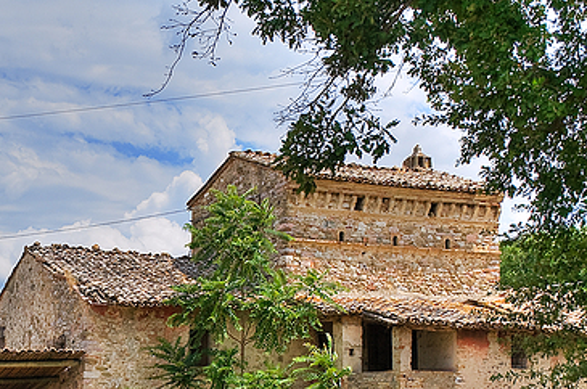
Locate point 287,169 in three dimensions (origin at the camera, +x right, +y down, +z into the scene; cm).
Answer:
(-9, -28, 1196)

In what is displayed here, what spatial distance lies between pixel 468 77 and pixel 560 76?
0.88 meters

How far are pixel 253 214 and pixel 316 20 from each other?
1232cm

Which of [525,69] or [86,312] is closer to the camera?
[525,69]

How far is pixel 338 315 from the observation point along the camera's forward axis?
76.4 ft

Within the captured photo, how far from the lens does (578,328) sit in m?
10.9

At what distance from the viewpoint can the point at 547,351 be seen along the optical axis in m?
11.0

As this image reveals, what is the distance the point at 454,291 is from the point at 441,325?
5.45 m

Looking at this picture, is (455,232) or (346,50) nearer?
(346,50)

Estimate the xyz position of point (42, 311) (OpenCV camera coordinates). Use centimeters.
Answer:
(-617, 285, 2466)

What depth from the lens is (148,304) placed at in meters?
22.2

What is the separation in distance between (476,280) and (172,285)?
29.3ft

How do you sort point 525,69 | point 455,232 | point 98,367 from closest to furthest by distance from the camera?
1. point 525,69
2. point 98,367
3. point 455,232

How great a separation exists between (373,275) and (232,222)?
578cm

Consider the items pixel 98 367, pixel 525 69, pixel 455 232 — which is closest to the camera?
pixel 525 69

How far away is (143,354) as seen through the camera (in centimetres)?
2257

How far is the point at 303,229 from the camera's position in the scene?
26364 mm

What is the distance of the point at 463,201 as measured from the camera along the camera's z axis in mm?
28550

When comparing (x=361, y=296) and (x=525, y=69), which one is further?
(x=361, y=296)

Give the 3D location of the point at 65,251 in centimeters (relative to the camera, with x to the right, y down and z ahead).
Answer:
(-566, 139, 2502)

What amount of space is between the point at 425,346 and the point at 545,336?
13.6 metres

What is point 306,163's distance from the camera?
11732 mm

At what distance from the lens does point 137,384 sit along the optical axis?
73.4 feet
